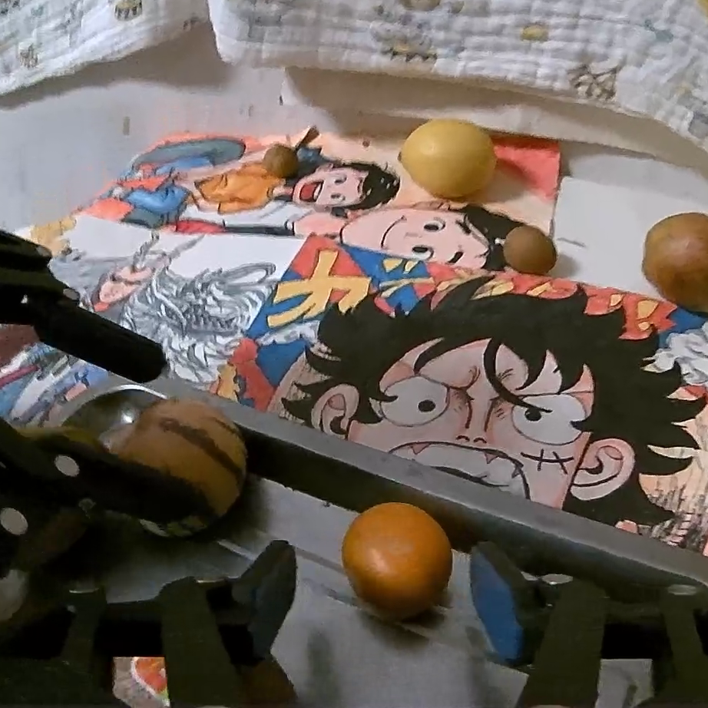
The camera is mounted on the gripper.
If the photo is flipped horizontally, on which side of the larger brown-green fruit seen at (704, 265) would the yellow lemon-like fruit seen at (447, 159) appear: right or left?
right
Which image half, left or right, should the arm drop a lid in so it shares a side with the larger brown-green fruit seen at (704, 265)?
right
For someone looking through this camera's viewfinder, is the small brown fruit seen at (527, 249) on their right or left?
right
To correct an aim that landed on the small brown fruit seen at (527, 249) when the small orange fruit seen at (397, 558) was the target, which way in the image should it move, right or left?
left
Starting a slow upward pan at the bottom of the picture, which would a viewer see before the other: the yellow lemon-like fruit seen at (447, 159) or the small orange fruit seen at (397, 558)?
the small orange fruit
